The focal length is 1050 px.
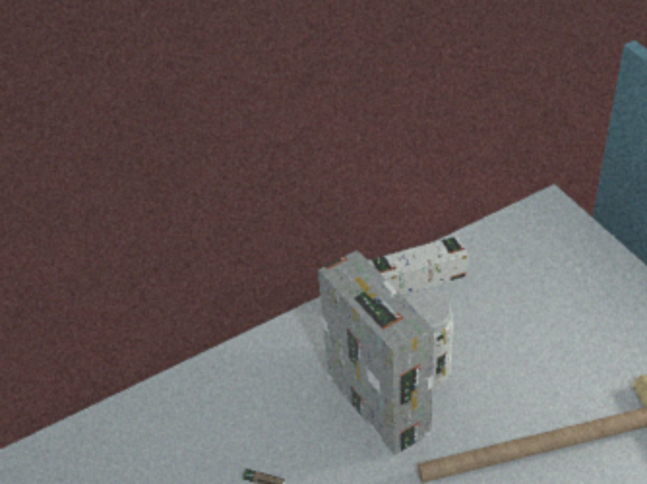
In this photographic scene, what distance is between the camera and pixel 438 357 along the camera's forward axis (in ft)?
4.325

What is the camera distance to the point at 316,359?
1.416 metres

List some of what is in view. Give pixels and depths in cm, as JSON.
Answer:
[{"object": "box", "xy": [378, 351], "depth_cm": 118.8}, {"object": "hammer", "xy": [568, 436], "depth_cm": 127.3}]

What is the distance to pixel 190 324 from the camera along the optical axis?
7.455ft

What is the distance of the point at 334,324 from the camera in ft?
4.200

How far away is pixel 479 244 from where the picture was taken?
61.04 inches

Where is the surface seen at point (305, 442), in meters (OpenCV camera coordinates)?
(-0.024, 0.255, 1.321)

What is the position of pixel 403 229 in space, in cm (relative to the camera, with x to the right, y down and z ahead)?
(18.8, -2.9, 244.0)

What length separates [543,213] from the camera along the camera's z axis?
1.589 meters

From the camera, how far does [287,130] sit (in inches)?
107.03

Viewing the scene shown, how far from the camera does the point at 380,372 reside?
121.2cm
